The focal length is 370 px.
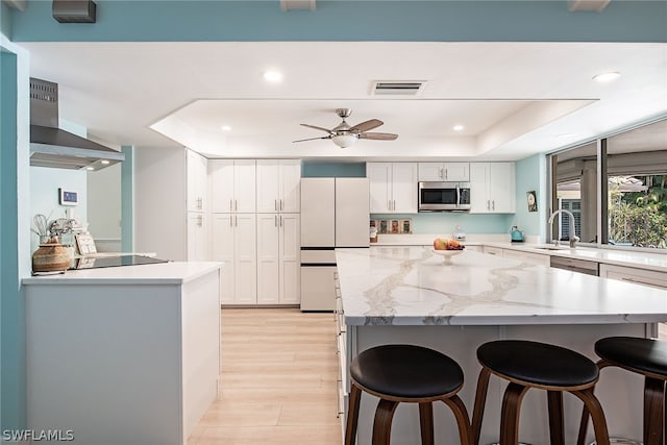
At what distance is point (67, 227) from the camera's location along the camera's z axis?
2197 mm

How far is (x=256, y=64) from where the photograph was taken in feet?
7.06

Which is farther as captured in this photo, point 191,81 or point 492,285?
point 191,81

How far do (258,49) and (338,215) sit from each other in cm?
310

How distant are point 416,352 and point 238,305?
13.8 feet

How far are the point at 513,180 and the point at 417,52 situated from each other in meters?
3.99

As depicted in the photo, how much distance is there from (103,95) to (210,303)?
1636 mm

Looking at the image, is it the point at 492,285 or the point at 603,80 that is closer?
the point at 492,285

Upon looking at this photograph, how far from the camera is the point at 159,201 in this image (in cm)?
427

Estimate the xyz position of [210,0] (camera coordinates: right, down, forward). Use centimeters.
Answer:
(-64, -115, 193)

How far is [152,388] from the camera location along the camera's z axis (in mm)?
1916

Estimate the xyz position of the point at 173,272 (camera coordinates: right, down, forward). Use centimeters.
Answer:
(-90, 28, 209)

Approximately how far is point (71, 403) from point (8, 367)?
0.36 m

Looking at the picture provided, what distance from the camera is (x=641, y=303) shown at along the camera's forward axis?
1383mm

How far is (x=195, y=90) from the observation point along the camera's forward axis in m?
2.52

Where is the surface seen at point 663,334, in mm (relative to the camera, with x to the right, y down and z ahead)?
(2384, 806, 2689)

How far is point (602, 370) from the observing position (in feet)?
4.96

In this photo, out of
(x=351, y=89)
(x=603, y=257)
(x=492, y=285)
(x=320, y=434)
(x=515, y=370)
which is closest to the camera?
(x=515, y=370)

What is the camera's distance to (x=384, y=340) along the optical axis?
1.46 m

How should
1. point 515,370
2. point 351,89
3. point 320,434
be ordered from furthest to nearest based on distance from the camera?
1. point 351,89
2. point 320,434
3. point 515,370

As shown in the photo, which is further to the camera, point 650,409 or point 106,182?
point 106,182

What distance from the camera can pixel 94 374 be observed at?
75.1 inches

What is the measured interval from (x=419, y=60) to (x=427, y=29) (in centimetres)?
21
